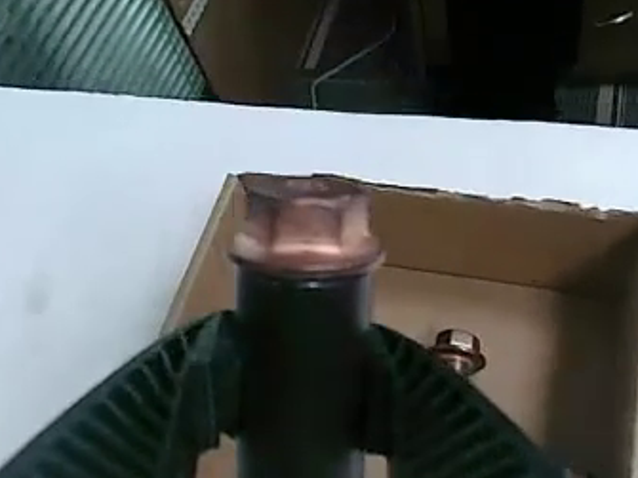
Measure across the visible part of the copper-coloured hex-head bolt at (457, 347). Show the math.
True span ≈ 1.9 cm
Edge pixels: (441, 331), (480, 370)
Apparent span = √((480 - 441)² + (370 - 331)²) = 55 px
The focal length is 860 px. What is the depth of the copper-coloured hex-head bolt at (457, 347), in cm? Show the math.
Depth = focal length × true span / apparent span = 860 × 1.9 / 55 = 29.7 cm
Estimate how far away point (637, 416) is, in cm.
23.7
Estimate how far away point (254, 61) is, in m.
1.39
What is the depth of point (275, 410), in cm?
12.9
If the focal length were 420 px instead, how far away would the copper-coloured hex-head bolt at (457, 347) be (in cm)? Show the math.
Depth = focal length × true span / apparent span = 420 × 1.9 / 55 = 14.5 cm
